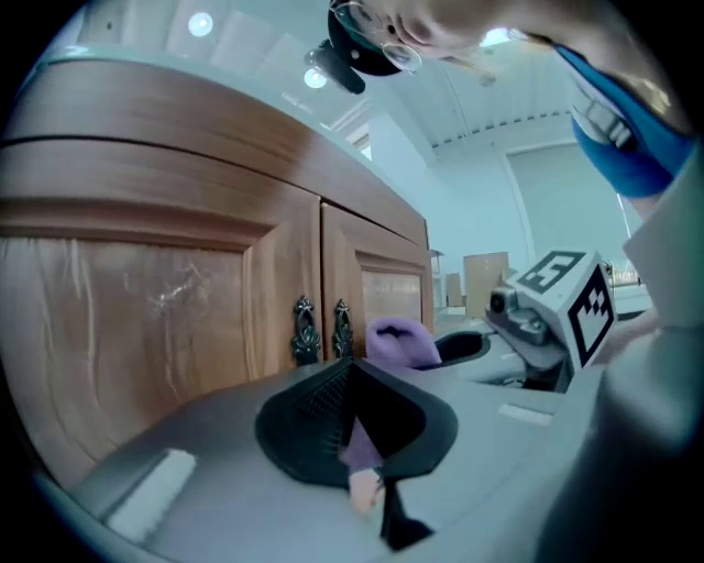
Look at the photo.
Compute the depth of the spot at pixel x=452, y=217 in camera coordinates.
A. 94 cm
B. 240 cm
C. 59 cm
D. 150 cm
B
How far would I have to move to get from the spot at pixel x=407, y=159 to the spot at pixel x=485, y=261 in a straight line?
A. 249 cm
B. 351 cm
A
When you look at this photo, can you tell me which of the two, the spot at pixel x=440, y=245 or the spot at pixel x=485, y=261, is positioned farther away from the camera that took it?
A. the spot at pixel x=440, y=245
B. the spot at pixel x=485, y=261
A
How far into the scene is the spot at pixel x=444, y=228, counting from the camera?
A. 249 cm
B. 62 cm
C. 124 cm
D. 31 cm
A
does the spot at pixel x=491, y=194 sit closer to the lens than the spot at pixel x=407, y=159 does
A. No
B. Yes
B
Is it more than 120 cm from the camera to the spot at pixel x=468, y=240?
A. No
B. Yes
B
